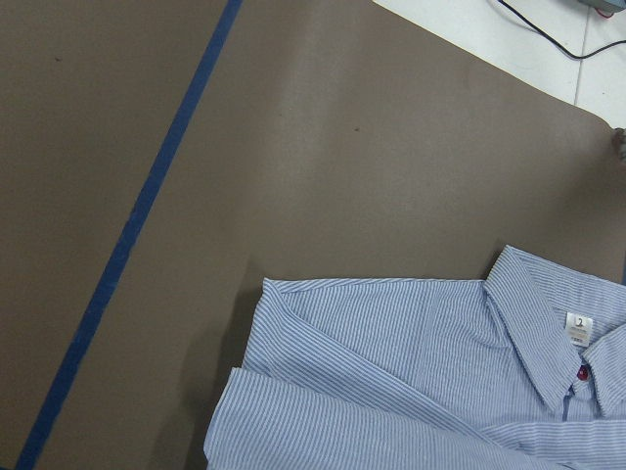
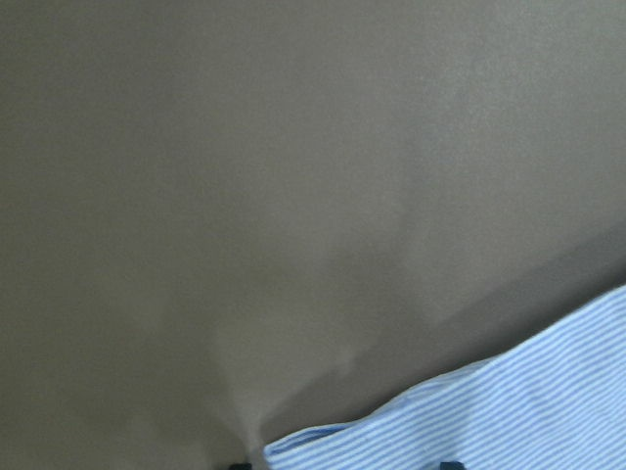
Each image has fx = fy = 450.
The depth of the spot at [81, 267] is 13.9 centimeters.
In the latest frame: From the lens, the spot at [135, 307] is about 14.2 centimeters away.
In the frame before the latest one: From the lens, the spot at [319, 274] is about 31.9 centimeters away.
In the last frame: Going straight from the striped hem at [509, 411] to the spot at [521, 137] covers 9.7 centimeters.
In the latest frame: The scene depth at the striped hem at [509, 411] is 15.1 centimeters.
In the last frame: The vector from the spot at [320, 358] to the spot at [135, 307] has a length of 6.2 centimeters.
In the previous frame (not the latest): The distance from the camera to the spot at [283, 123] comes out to 33.3 centimeters.
